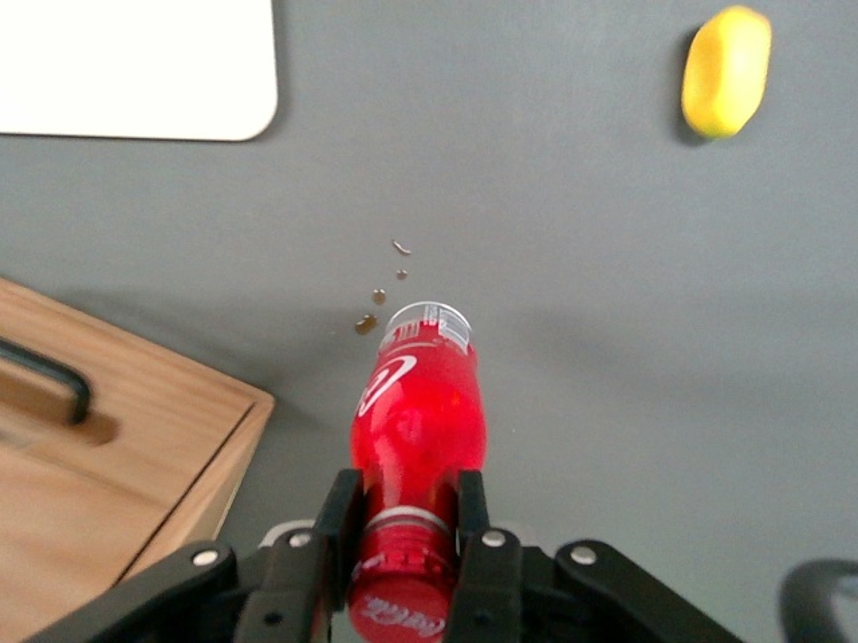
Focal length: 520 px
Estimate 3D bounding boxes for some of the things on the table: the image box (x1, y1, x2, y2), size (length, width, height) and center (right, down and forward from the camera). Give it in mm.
- yellow foam object: [681, 5, 772, 138], [80, 42, 48], [208, -176, 365] mm

